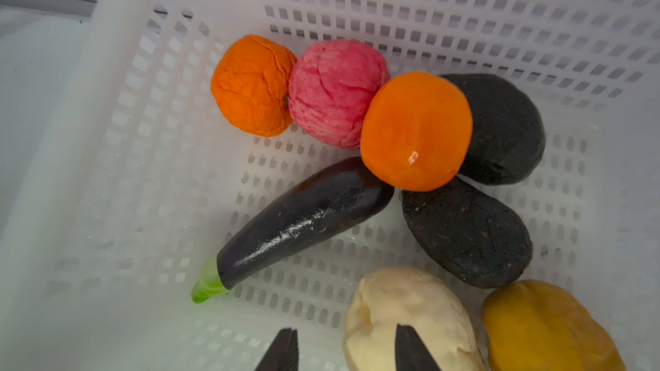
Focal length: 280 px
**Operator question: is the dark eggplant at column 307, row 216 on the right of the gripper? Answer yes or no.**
no

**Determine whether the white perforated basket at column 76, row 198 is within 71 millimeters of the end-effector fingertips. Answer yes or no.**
no

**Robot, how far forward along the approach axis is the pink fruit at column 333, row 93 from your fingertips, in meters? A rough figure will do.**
0.11 meters

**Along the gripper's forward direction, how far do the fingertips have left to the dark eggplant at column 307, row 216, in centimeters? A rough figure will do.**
9 centimeters

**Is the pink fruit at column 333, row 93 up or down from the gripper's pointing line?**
up

